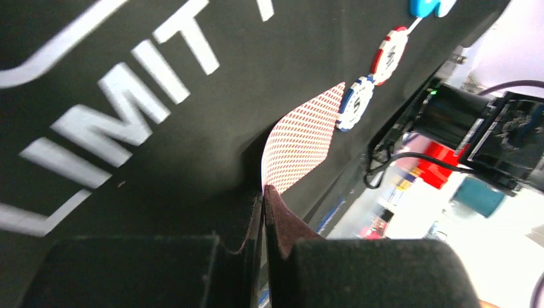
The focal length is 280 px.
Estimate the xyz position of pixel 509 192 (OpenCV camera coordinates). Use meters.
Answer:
(0.232, 0.034, 0.263)

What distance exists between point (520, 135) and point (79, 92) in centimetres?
32.6

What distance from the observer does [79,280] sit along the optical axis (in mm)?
30

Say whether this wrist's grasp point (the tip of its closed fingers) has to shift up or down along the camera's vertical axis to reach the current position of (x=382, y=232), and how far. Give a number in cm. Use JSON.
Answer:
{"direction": "down", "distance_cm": 19.8}

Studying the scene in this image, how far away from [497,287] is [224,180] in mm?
2738

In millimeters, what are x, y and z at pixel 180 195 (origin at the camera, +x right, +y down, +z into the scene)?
(-34, 15, 108)

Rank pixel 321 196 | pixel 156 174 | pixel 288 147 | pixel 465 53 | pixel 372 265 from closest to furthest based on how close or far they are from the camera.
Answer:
pixel 372 265, pixel 156 174, pixel 288 147, pixel 321 196, pixel 465 53

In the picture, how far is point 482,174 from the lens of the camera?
0.271m

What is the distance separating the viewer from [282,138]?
14.1 cm

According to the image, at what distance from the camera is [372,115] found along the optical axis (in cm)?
23.1

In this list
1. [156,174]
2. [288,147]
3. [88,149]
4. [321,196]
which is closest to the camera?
[88,149]

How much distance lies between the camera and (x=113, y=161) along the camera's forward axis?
0.261 ft

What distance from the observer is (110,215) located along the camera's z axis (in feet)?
0.290

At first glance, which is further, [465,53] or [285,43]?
[465,53]

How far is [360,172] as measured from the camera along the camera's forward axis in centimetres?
30.6

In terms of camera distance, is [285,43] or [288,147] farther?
[288,147]

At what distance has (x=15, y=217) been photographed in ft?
0.222

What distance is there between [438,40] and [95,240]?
30.7 cm

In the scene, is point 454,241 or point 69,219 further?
point 454,241

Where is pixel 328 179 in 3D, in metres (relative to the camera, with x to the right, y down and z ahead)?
(0.051, 0.019, 0.229)

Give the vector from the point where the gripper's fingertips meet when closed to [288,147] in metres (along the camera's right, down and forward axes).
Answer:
(0.014, -0.023, 0.001)

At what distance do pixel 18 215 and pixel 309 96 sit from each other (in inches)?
4.74

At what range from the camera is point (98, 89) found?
0.218ft

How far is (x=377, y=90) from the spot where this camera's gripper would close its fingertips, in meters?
0.123

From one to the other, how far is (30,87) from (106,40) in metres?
0.018

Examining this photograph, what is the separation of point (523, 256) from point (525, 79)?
2286 mm

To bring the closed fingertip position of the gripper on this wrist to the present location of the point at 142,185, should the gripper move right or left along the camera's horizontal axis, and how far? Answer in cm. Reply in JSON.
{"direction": "left", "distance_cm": 3.9}
